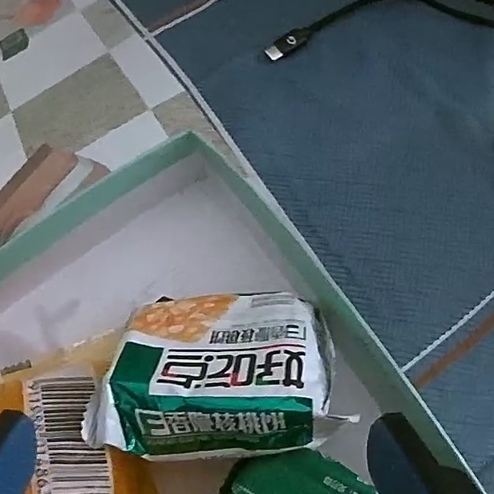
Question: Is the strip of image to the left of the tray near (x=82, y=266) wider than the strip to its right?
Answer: no

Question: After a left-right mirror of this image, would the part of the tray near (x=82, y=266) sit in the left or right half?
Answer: right

